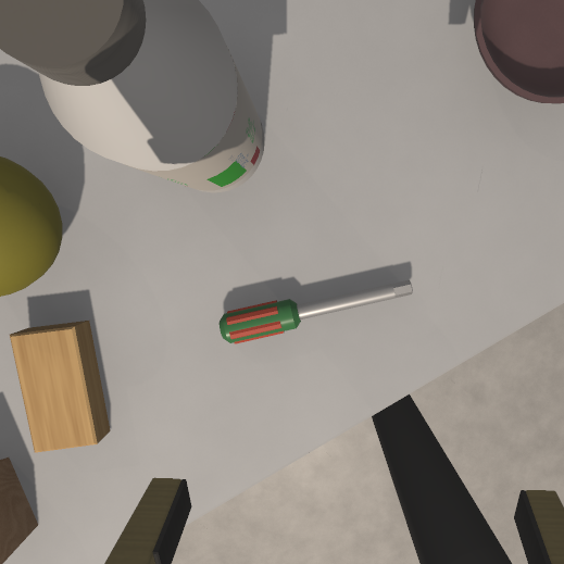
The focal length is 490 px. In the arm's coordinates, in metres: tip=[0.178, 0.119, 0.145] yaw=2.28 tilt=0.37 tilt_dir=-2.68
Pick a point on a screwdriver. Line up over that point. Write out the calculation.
Screwdriver: at (292, 312)
Spot straight below the gripper: (326, 337)
Error right in the picture ~ -0.018 m
Error up in the picture ~ 0.017 m
Picture right, in the arm's axes = (cos(yaw), sin(yaw)) = (cos(2.28), sin(2.28)) = (-0.651, 0.759)
Picture up, in the arm's axes = (-sin(yaw), cos(yaw)) = (-0.759, -0.651)
Move = error right * picture right + error up * picture up = -0.018 * (-0.651, 0.759) + 0.017 * (-0.759, -0.651) = (-0.001, -0.025) m
New position = tip + move = (0.178, 0.119) + (-0.001, -0.025) = (0.177, 0.094) m
Length of the move = sqrt((-0.001)**2 + (-0.025)**2) = 0.025 m
Already lined up (within 0.02 m)? 0.025 >= 0.02, so no
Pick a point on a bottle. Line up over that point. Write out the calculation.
Bottle: at (146, 88)
Spot straight below the gripper: (326, 337)
Error right in the picture ~ -0.051 m
Error up in the picture ~ 0.094 m
Picture right, in the arm's axes = (cos(yaw), sin(yaw)) = (cos(2.28), sin(2.28)) = (-0.651, 0.759)
Picture up, in the arm's axes = (-sin(yaw), cos(yaw)) = (-0.759, -0.651)
Move = error right * picture right + error up * picture up = -0.051 * (-0.651, 0.759) + 0.094 * (-0.759, -0.651) = (-0.038, -0.100) m
New position = tip + move = (0.178, 0.119) + (-0.038, -0.100) = (0.140, 0.019) m
Length of the move = sqrt((-0.038)**2 + (-0.100)**2) = 0.107 m
Already lined up (within 0.02 m)? 0.107 >= 0.02, so no
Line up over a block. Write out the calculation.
Block: at (61, 386)
Spot straight below the gripper: (326, 337)
Error right in the picture ~ -0.135 m
Error up in the picture ~ -0.021 m
Picture right, in the arm's axes = (cos(yaw), sin(yaw)) = (cos(2.28), sin(2.28)) = (-0.651, 0.759)
Picture up, in the arm's axes = (-sin(yaw), cos(yaw)) = (-0.759, -0.651)
Move = error right * picture right + error up * picture up = -0.135 * (-0.651, 0.759) + (-0.021) * (-0.759, -0.651) = (0.104, -0.089) m
New position = tip + move = (0.178, 0.119) + (0.104, -0.089) = (0.282, 0.030) m
Length of the move = sqrt(0.104**2 + (-0.089)**2) = 0.137 m
Already lined up (within 0.02 m)? 0.137 >= 0.02, so no
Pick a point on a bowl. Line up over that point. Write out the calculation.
Bowl: at (555, 45)
Spot straight below the gripper: (326, 337)
Error right in the picture ~ 0.118 m
Error up in the picture ~ 0.159 m
Picture right, in the arm's axes = (cos(yaw), sin(yaw)) = (cos(2.28), sin(2.28)) = (-0.651, 0.759)
Picture up, in the arm's axes = (-sin(yaw), cos(yaw)) = (-0.759, -0.651)
Move = error right * picture right + error up * picture up = 0.118 * (-0.651, 0.759) + 0.159 * (-0.759, -0.651) = (-0.197, -0.014) m
New position = tip + move = (0.178, 0.119) + (-0.197, -0.014) = (-0.019, 0.105) m
Length of the move = sqrt((-0.197)**2 + (-0.014)**2) = 0.197 m
Already lined up (within 0.02 m)? 0.197 >= 0.02, so no
